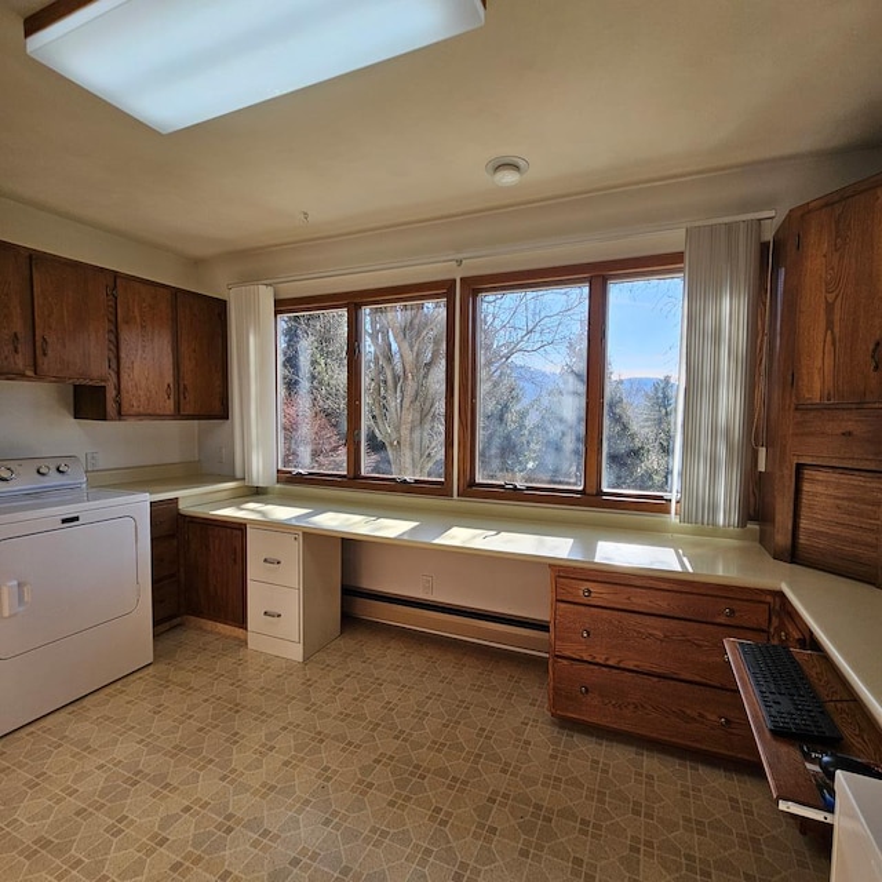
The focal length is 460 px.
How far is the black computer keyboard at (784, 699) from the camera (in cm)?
118.6
